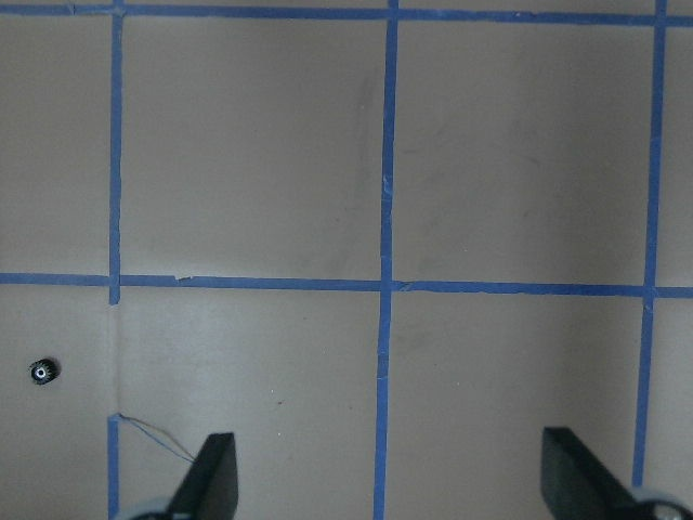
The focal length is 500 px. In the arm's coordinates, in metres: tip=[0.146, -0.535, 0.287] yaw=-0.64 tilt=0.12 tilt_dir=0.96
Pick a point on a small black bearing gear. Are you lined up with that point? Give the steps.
Small black bearing gear: pixel (44, 371)
Spot straight below the gripper: (365, 327)
Gap right in the picture: about -0.290 m
Gap up in the picture: about -0.033 m
Picture right, in the arm's axes = (cos(yaw), sin(yaw)) = (cos(-0.64), sin(-0.64)) = (0.802, -0.597)
Picture up, in the arm's axes = (-sin(yaw), cos(yaw)) = (0.597, 0.802)
Move = gap right * picture right + gap up * picture up = -0.290 * (0.802, -0.597) + (-0.033) * (0.597, 0.802) = (-0.252, 0.147) m
Goal = tip + move = (0.146, -0.535) + (-0.252, 0.147) = (-0.106, -0.388) m
Distance to move = sqrt((-0.252)^2 + 0.147^2) = 0.292 m
Lined up (within 0.02 m)? 0.292 >= 0.02, so no
